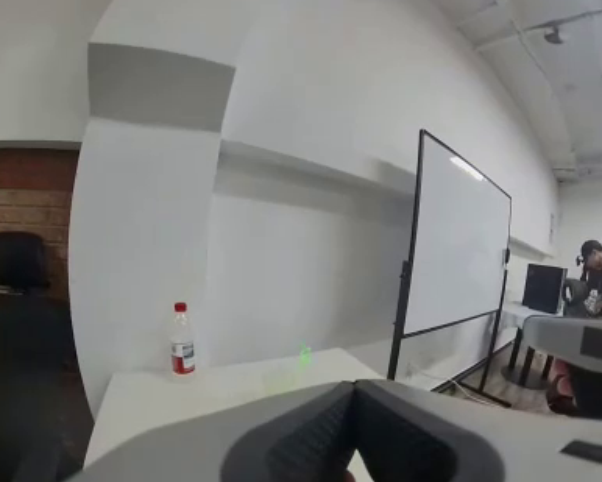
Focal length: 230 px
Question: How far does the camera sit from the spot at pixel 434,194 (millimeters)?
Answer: About 894mm.

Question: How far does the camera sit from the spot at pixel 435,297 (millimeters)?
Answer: About 918mm.

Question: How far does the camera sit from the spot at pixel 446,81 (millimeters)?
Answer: About 1210mm.

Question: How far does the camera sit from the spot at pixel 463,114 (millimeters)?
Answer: About 1291mm.

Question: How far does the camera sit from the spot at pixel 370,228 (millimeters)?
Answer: About 1137mm.

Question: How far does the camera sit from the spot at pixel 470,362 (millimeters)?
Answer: About 1700mm.

